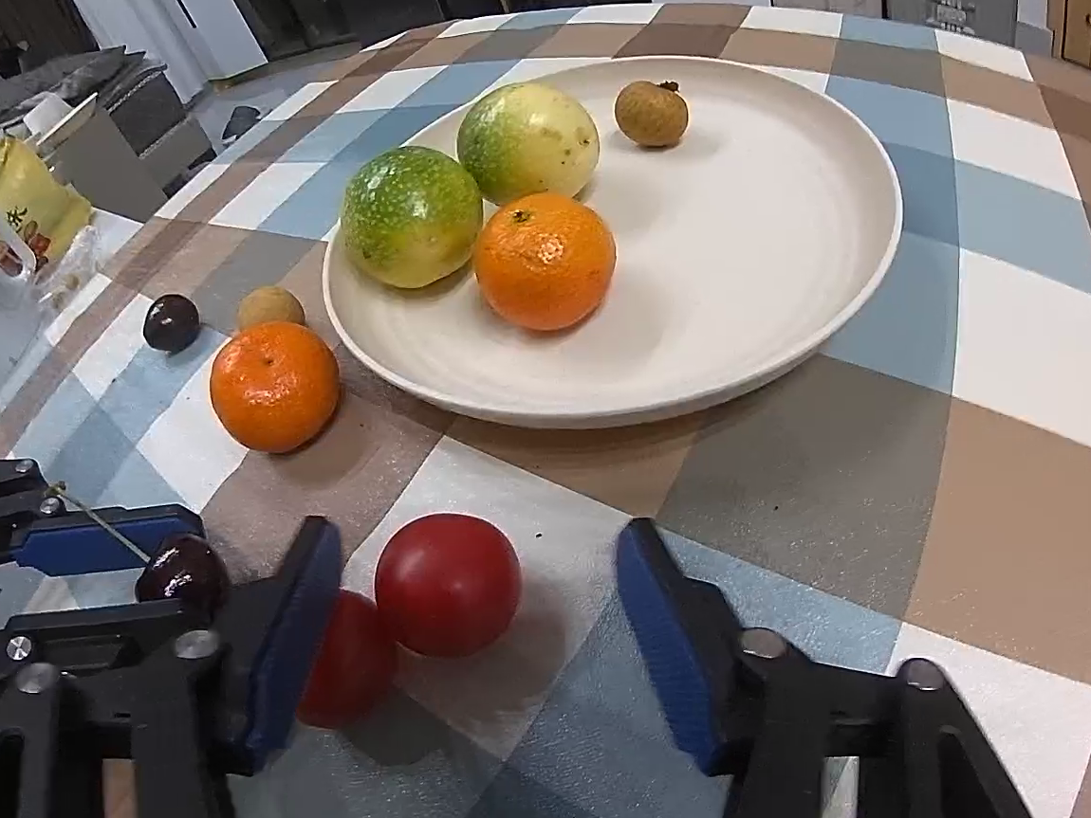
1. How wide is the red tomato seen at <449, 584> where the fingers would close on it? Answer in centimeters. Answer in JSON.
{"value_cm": 3.3}
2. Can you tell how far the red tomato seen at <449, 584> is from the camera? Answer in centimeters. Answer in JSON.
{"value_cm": 11.5}
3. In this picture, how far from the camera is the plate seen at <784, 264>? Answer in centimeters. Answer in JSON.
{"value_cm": 17.3}
